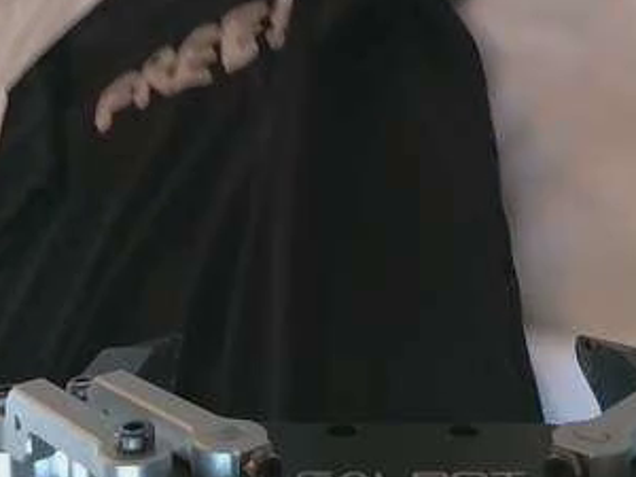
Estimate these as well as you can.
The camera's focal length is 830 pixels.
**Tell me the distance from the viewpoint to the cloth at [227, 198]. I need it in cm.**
~42.0 cm

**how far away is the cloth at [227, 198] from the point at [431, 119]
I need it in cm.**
~11.4 cm

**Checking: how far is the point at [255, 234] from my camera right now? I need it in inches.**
~14.3 in

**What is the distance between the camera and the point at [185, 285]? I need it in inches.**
~15.5 in

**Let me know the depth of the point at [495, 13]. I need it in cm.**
~40.4 cm

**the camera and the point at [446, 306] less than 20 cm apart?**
Nope

